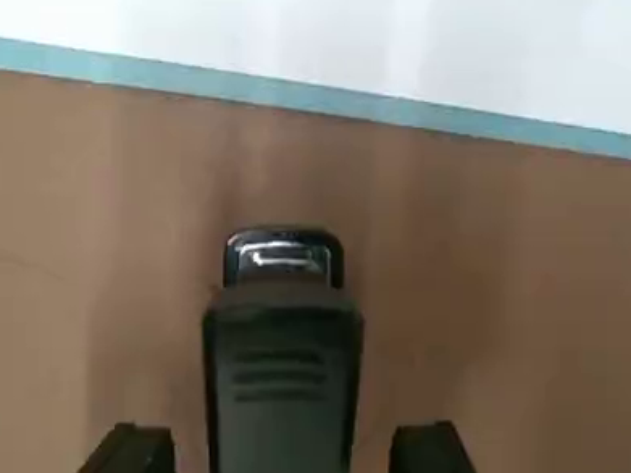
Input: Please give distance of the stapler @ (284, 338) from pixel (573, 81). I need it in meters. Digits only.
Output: 0.141
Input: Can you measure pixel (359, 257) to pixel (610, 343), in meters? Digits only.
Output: 0.096
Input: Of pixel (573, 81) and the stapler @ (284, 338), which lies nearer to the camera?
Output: stapler @ (284, 338)
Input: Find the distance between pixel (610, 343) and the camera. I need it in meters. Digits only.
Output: 0.220
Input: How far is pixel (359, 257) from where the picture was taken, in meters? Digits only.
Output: 0.210
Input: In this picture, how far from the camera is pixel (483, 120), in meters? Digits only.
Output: 0.206
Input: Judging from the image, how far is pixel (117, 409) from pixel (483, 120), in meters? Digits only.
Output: 0.157
